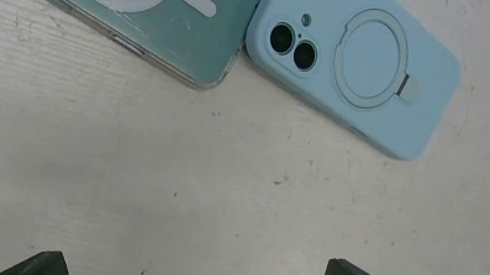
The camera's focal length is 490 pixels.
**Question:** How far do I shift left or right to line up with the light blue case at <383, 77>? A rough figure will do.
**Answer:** Right by 11 centimeters.

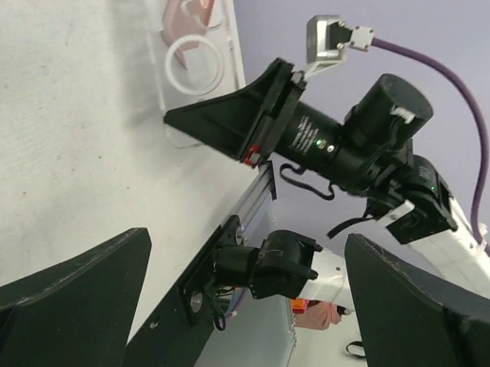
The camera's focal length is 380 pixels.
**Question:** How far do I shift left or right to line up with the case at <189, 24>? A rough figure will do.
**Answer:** Left by 9 centimeters.

